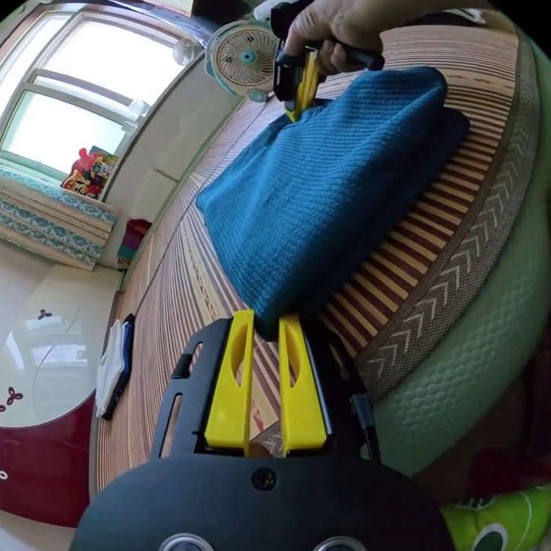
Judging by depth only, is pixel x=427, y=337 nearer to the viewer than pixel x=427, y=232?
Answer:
yes
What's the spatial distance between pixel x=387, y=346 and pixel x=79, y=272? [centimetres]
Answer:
323.2 cm
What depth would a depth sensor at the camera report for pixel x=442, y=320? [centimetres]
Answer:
14.5 cm
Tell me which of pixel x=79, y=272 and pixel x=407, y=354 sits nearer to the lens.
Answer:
pixel x=407, y=354
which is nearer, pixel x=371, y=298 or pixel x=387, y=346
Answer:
pixel x=387, y=346
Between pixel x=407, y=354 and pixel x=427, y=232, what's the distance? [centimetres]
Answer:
11.5 cm
